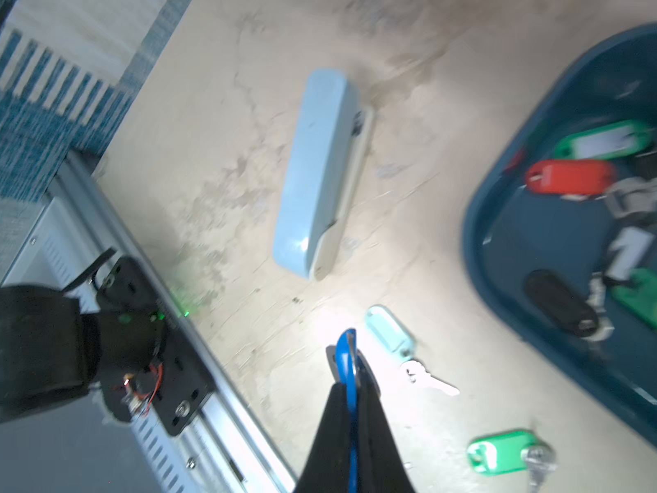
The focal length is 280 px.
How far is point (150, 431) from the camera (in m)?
0.299
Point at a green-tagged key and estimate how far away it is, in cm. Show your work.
Pixel: (613, 141)
Endpoints: (598, 127), (606, 159)
Size in pixels = sqrt((606 - 598)**2 + (159 - 127)**2) = 33 px
Real size ~ 2.1 cm
Distance from the camera = focal length * real size / size in pixels = 280 * 2.1 / 33 = 17.8 cm
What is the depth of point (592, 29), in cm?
20.6
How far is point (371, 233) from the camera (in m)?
0.246
